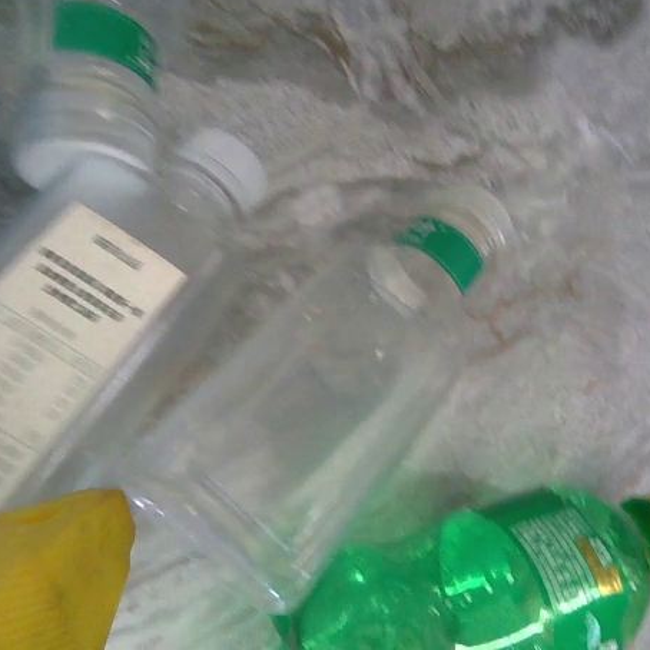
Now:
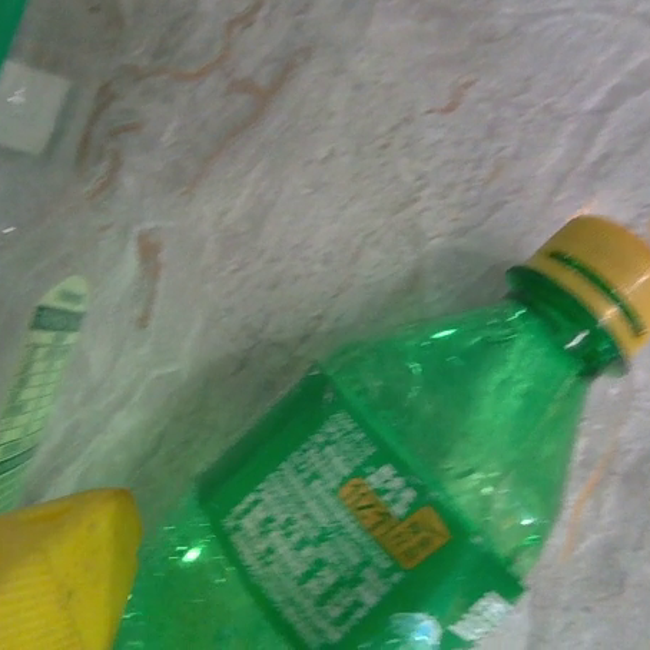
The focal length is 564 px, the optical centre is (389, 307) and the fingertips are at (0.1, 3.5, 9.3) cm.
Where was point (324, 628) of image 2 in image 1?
[560, 600]
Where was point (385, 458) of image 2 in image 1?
[597, 537]
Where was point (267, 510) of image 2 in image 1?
[537, 533]
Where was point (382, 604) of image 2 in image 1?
[587, 605]
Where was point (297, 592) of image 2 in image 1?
[552, 575]
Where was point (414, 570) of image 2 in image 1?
[603, 597]
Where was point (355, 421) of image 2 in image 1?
[581, 516]
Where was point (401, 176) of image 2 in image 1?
[554, 416]
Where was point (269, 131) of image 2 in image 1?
[500, 362]
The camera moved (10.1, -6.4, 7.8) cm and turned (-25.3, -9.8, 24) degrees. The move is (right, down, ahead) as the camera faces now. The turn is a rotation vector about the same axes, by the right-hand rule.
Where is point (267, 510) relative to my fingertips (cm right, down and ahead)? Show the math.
In image 1: (537, 533)
Lens distortion: small
Without the rotation = (537, 533) rotated by (25.3, 9.8, -24) degrees = (665, 185)
Disparity in x = 665 - 267 = 398 px
Pixels from centre = 665 - 389 = 276 px
Depth = (focal length * move right - pixels from centre * move ahead) / disparity = (564 * 10.1 - 276 * 7.8) / 398 = (5696.4 - 2152.8) / 398 = 3543.6 / 398 = 8.9 cm
Right of the camera = (x - centre x) * depth / focal length = (267 - 389) * 8.9 / 564 = -1.9 cm
Down from the camera = (y - centre y) * depth / focal length = (510 - 307) * 8.9 / 564 = 3.2 cm
Offset = (right, down, depth) - fingertips = (-1.9, 3.2, 8.9) - (0.1, 3.5, 9.3) = (-2.0, -0.3, -0.4) cm
Between the fingers? maybe
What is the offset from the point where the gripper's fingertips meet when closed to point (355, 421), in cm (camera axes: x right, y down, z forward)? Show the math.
In image 1: (581, 516)
Lens distortion: small
Without the rotation = (581, 516) rotated by (25.3, 9.8, -24) degrees = (708, 150)
Disparity in x = 708 - 355 = 353 px
Pixels from centre = 708 - 389 = 319 px
Depth = (focal length * move right - pixels from centre * move ahead) / disparity = (564 * 10.1 - 319 * 7.8) / 353 = (5696.4 - 2488.2) / 353 = 3208.2 / 353 = 9.1 cm
Right of the camera = (x - centre x) * depth / focal length = (355 - 389) * 9.1 / 564 = -0.5 cm
Down from the camera = (y - centre y) * depth / focal length = (421 - 307) * 9.1 / 564 = 1.8 cm
Offset = (right, down, depth) - fingertips = (-0.5, 1.8, 9.1) - (0.1, 3.5, 9.3) = (-0.6, -1.7, -0.2) cm
Between the fingers? maybe
